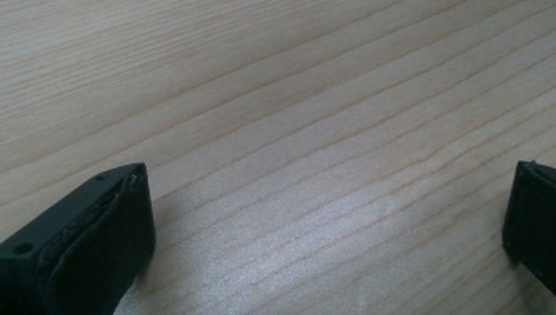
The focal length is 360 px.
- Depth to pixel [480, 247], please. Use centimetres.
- Roughly 10.2 cm
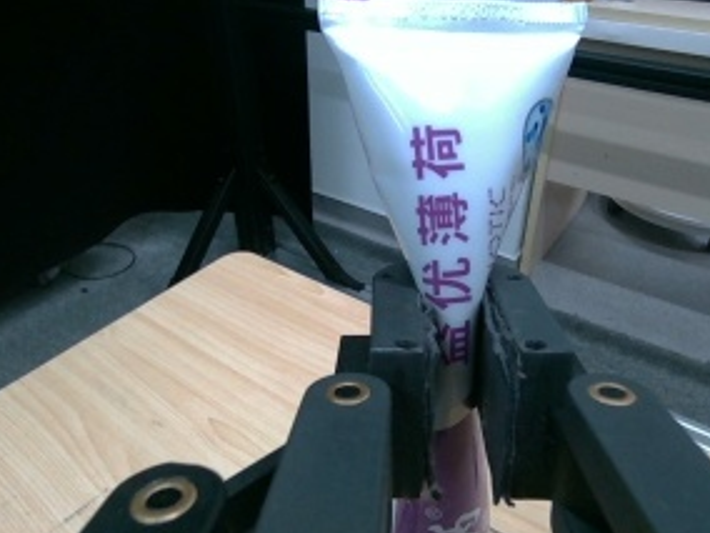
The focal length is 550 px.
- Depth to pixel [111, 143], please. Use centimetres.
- Roughly 153.6 cm
